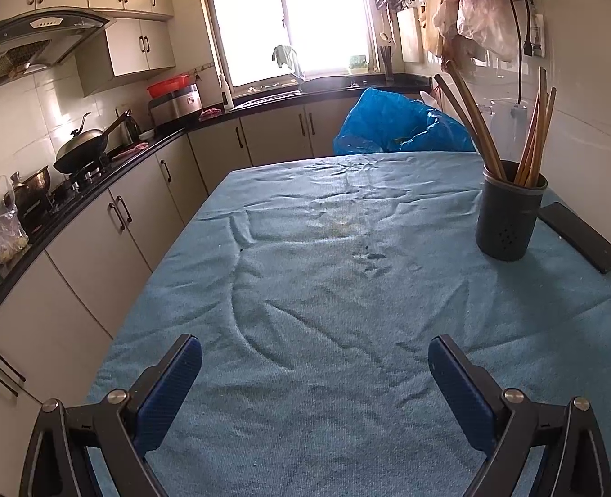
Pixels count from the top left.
How far is the desk at (318, 317) located from the dark round holder at (509, 215) in m? Number only.
0.234
Which is more close to camera, the dark round holder at (509, 215) or the surface at (165, 183)?
dark round holder at (509, 215)
Report the depth value at the desk at (318, 317). I need it in m. Number only.
0.263
Is the surface at (218, 314) nearer to the camera than the surface at (321, 392), or the other way round?
surface at (321, 392)
In this picture, how far from the camera is the surface at (504, 294) in m? Number only.
0.234
Estimate how far the surface at (357, 420) lies from the surface at (504, 294) in the physical scene. I need it in m. Number only.
0.199
Tell me which of the surface at (442, 199) and the surface at (503, 284) sits nearer to the lens.
surface at (503, 284)
Quick one: depth of the surface at (357, 420) in m? Number only.
0.173
